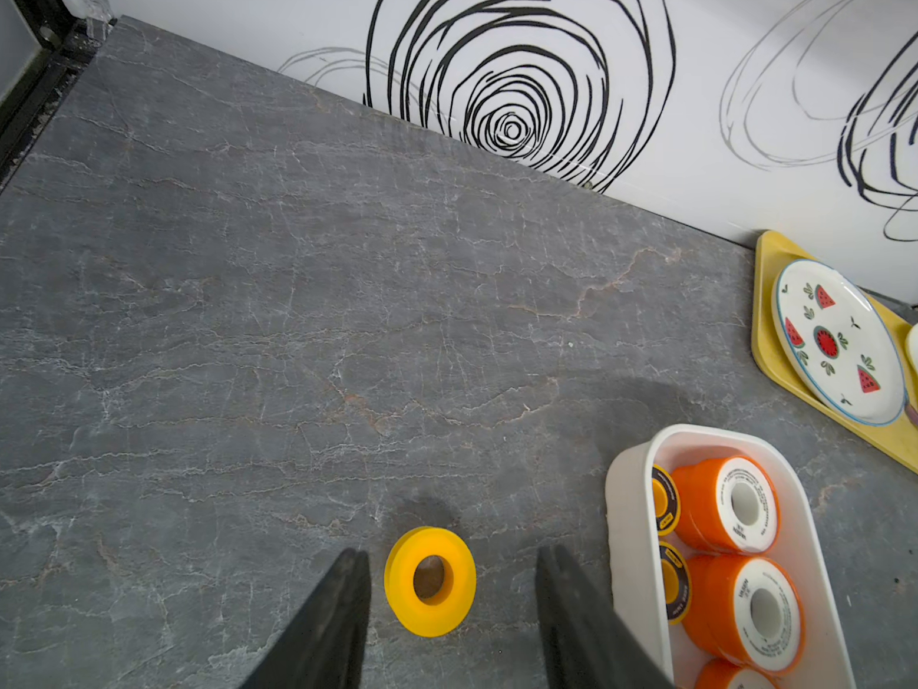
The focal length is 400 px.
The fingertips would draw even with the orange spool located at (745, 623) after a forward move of 10.5 cm.
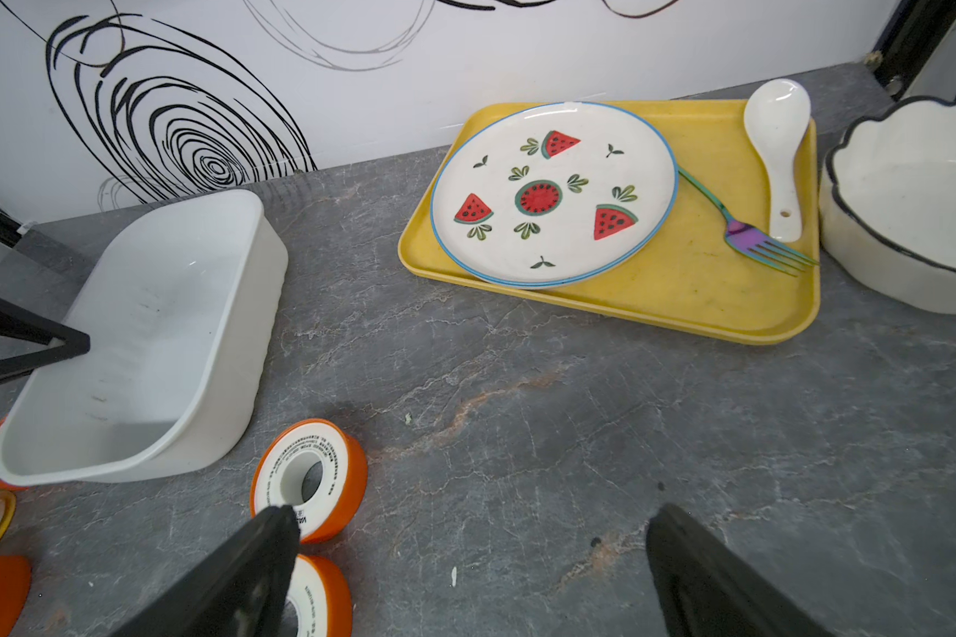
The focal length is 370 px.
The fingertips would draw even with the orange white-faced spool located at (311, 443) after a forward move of 12.4 cm.
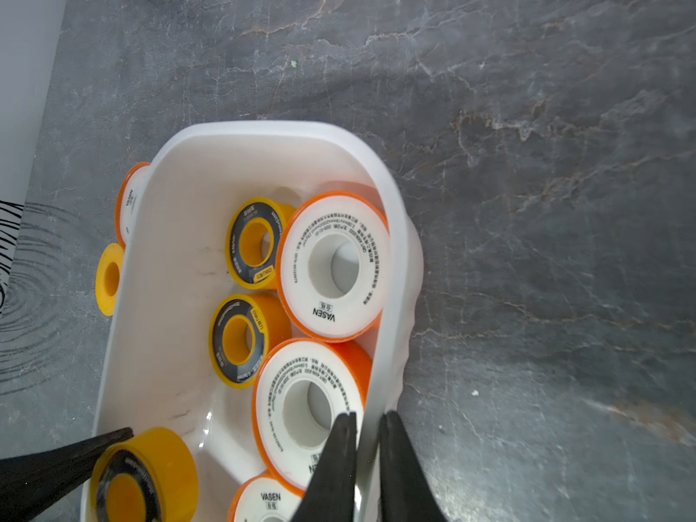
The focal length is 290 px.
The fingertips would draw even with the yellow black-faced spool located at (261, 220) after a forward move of 10.9 cm.
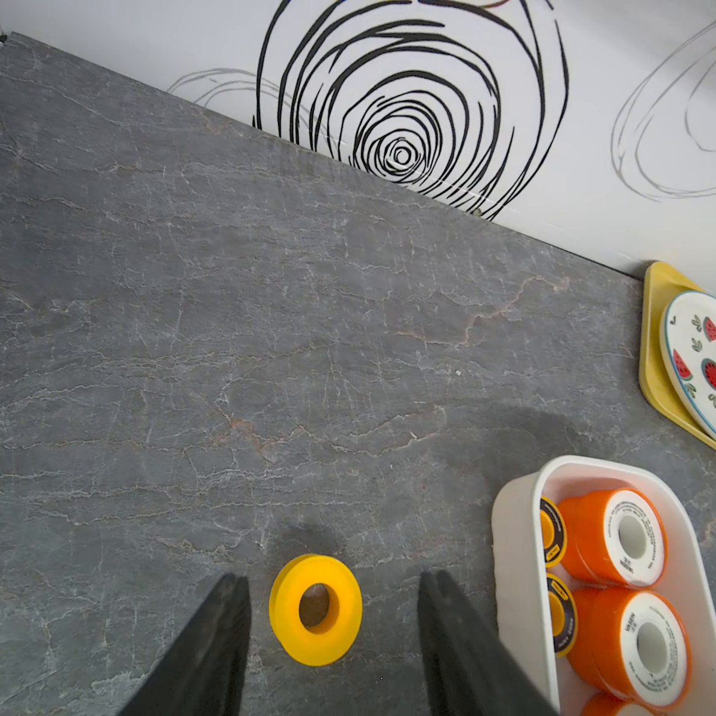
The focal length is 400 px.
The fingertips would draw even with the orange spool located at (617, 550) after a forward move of 15.7 cm.
